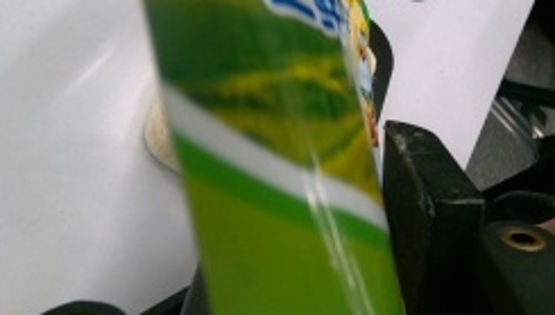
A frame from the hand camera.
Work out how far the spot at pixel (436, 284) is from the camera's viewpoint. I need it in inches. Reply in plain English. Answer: The spot at pixel (436, 284) has a depth from the camera of 3.2 in.
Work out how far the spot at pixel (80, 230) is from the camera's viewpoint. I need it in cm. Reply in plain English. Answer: The spot at pixel (80, 230) is at a depth of 21.2 cm.
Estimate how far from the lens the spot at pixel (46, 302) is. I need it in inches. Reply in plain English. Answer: From the lens, the spot at pixel (46, 302) is about 7.9 in away.
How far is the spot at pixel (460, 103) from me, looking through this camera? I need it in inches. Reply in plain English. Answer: The camera is separated from the spot at pixel (460, 103) by 13.5 in.
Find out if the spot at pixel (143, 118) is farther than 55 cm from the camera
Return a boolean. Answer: false
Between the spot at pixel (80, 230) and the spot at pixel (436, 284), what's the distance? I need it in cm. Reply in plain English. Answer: Between the spot at pixel (80, 230) and the spot at pixel (436, 284), the distance is 17.0 cm.
